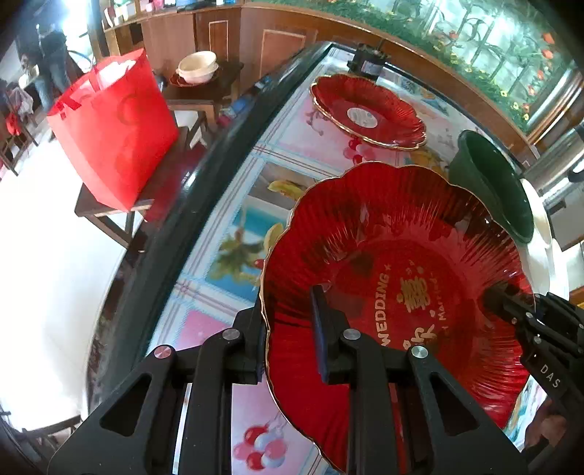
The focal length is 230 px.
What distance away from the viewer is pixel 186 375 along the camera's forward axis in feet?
0.209

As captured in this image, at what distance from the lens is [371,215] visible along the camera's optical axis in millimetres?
149

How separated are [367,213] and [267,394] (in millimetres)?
145

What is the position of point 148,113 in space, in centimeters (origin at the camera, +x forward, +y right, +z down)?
(33.7, -28.4, -25.5)

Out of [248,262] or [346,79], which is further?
[346,79]

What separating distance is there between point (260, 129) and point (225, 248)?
0.136m

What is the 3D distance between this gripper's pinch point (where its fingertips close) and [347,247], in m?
0.051

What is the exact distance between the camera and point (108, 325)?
12.9cm

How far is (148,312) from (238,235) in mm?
94

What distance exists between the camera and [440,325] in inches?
5.17

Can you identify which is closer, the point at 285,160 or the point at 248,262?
the point at 248,262

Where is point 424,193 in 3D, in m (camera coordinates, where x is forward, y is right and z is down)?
(0.145, 0.101, -0.034)

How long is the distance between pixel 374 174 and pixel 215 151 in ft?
0.482

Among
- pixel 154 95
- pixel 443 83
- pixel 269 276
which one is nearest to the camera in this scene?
pixel 269 276

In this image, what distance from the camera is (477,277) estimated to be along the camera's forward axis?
0.136 metres

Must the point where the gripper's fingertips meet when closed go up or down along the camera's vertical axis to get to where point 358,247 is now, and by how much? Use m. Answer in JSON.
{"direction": "up", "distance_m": 0.029}

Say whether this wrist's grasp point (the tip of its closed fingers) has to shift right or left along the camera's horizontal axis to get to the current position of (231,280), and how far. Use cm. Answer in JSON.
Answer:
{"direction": "left", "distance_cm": 4.2}

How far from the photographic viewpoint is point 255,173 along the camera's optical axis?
0.650ft

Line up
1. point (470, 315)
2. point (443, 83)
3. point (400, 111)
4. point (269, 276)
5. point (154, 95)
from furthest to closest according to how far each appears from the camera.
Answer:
point (443, 83) → point (154, 95) → point (400, 111) → point (470, 315) → point (269, 276)

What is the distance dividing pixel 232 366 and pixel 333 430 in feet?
0.201

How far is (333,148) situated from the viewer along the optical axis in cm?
22.5

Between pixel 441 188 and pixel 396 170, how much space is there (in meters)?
0.043

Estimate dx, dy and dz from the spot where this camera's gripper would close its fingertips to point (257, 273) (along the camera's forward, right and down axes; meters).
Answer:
(0.034, -0.024, -0.009)

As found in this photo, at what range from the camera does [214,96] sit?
2.054ft

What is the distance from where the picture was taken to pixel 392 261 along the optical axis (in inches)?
5.87

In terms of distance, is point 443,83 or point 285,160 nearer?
point 285,160

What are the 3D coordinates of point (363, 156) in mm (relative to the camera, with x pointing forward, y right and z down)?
(227, 81, -91)
